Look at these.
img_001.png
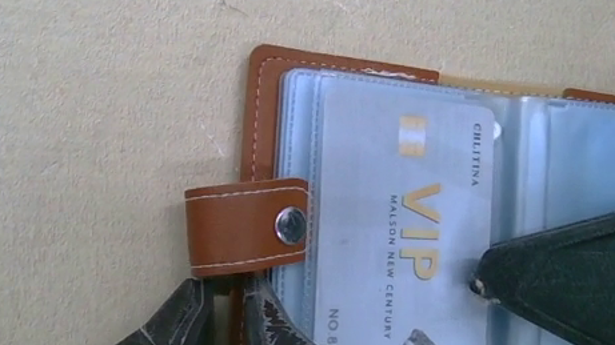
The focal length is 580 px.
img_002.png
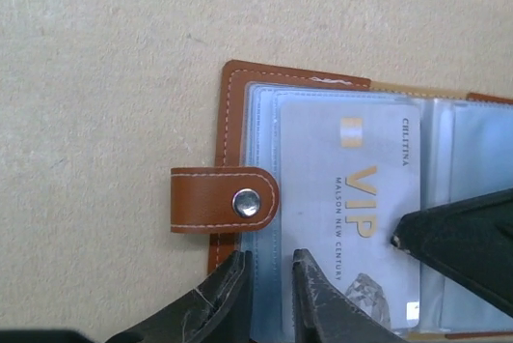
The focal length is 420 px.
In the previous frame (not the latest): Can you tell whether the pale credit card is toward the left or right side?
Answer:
right
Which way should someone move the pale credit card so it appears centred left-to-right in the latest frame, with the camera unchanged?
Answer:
left
